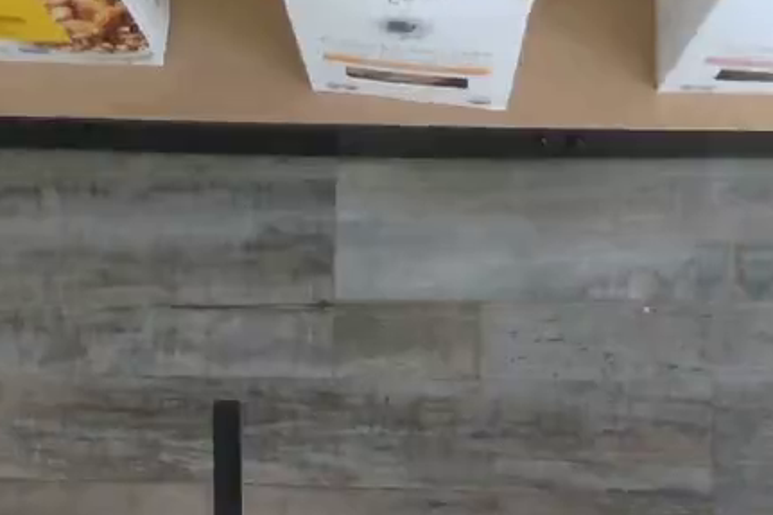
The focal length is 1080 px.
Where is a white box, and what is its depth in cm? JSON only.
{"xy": [404, 11], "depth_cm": 52.5}
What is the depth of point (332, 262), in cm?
72.6
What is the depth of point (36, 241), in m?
0.741
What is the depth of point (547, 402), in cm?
70.7
